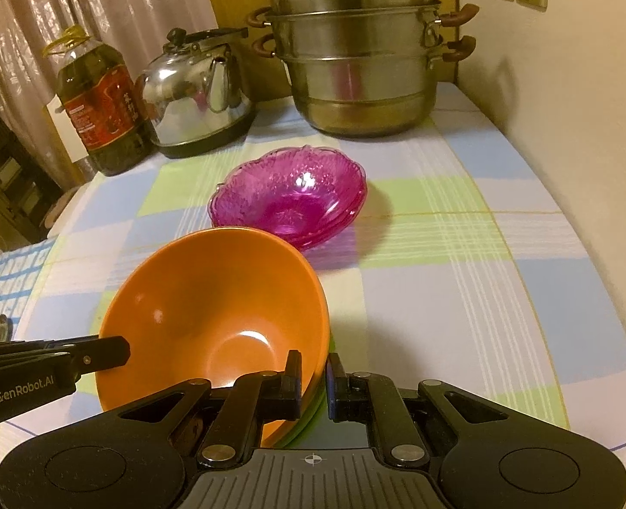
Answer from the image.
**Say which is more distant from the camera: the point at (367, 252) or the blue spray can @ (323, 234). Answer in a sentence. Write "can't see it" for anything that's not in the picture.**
can't see it

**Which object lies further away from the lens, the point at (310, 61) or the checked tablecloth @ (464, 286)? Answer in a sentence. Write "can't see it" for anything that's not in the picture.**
Seen from the camera, of the point at (310, 61) and the checked tablecloth @ (464, 286) the further one is the point at (310, 61).

